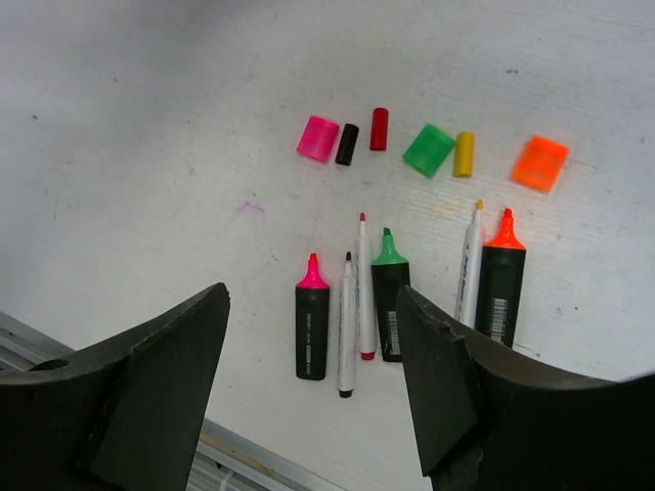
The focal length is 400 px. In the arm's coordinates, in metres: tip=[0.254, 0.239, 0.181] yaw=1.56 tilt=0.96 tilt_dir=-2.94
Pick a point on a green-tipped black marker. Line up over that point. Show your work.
Green-tipped black marker: at (390, 268)
Going straight down, the gripper lands at: (380, 282)
Gap right in the picture ≈ 0.008 m
Gap up in the picture ≈ 0.010 m
Picture right, in the arm's axes = (cos(yaw), sin(yaw)) = (cos(1.56), sin(1.56)) = (0.011, 1.000)
Picture up, in the arm's axes = (-sin(yaw), cos(yaw)) = (-1.000, 0.011)
Move = gap right * picture right + gap up * picture up = 0.008 * (0.011, 1.000) + 0.010 * (-1.000, 0.011) = (-0.010, 0.008) m
Target = tip + move = (0.254, 0.239) + (-0.010, 0.008) = (0.244, 0.247) m
Length of the move = sqrt((-0.010)^2 + 0.008^2) = 0.013 m
Lined up before the move (within 0.02 m)? 0.013 < 0.02, so yes
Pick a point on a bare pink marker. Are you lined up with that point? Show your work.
Bare pink marker: at (312, 291)
Going straight down, the gripper lands at: (380, 282)
Gap right in the picture ≈ -0.052 m
Gap up in the picture ≈ -0.008 m
Picture right, in the arm's axes = (cos(yaw), sin(yaw)) = (cos(1.56), sin(1.56)) = (0.011, 1.000)
Picture up, in the arm's axes = (-sin(yaw), cos(yaw)) = (-1.000, 0.011)
Move = gap right * picture right + gap up * picture up = -0.052 * (0.011, 1.000) + (-0.008) * (-1.000, 0.011) = (0.007, -0.052) m
Target = tip + move = (0.254, 0.239) + (0.007, -0.052) = (0.261, 0.187) m
Length of the move = sqrt(0.007^2 + (-0.052)^2) = 0.052 m
Lined up (within 0.02 m)? 0.052 >= 0.02, so no
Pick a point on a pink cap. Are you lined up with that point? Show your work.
Pink cap: at (319, 137)
Going straight down, the gripper lands at: (380, 282)
Gap right in the picture ≈ -0.048 m
Gap up in the picture ≈ 0.111 m
Picture right, in the arm's axes = (cos(yaw), sin(yaw)) = (cos(1.56), sin(1.56)) = (0.011, 1.000)
Picture up, in the arm's axes = (-sin(yaw), cos(yaw)) = (-1.000, 0.011)
Move = gap right * picture right + gap up * picture up = -0.048 * (0.011, 1.000) + 0.111 * (-1.000, 0.011) = (-0.112, -0.047) m
Target = tip + move = (0.254, 0.239) + (-0.112, -0.047) = (0.142, 0.192) m
Length of the move = sqrt((-0.112)^2 + (-0.047)^2) = 0.121 m
Lined up (within 0.02 m)? 0.121 >= 0.02, so no
